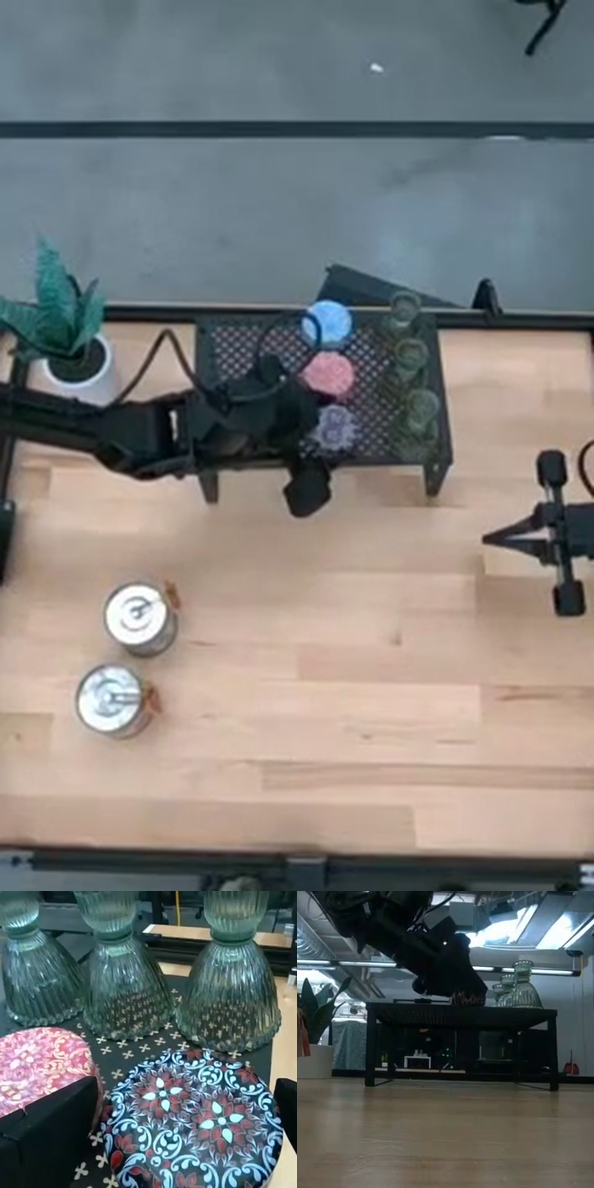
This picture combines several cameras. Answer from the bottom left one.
What's the left-right, up-down, front-back correction to get the jaws on the purple patterned holder at (195, 1118) (cm)?
0.2 centimeters to the right, then 0.1 centimeters down, then 1.8 centimeters back
Which side would I find the pink holder at (18, 1077) on relative to my fingers, left or right?
[A] right
[B] left
B
Depth to the pink holder at (18, 1077), please.
[A] 11.3 centimeters
[B] 7.1 centimeters
A
